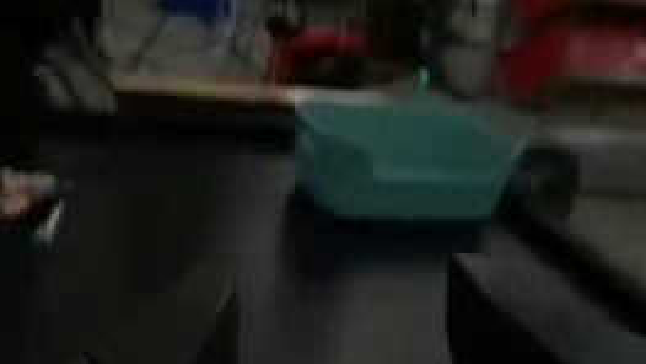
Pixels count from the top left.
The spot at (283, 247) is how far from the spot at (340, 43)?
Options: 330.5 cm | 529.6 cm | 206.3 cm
330.5 cm
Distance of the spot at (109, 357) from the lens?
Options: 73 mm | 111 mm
73 mm
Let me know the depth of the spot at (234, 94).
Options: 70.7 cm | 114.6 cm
70.7 cm
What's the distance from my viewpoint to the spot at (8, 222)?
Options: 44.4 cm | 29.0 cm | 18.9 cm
44.4 cm
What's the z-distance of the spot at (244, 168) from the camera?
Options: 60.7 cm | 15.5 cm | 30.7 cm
60.7 cm
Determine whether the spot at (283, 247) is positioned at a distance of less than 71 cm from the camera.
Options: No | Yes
Yes
